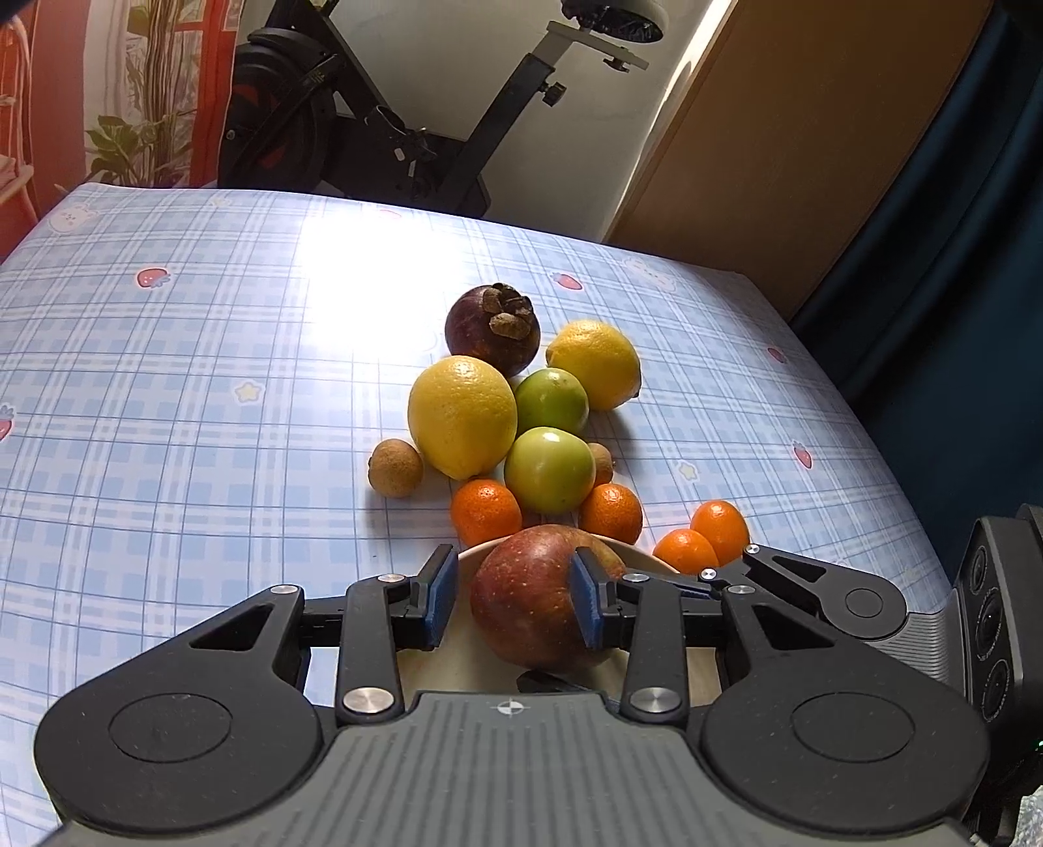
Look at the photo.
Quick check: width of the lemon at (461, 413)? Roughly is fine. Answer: 2 in
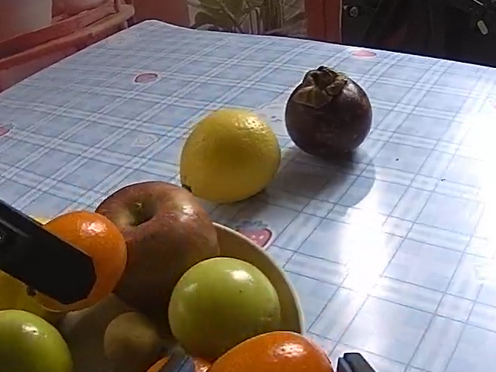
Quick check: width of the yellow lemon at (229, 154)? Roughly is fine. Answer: 2 in
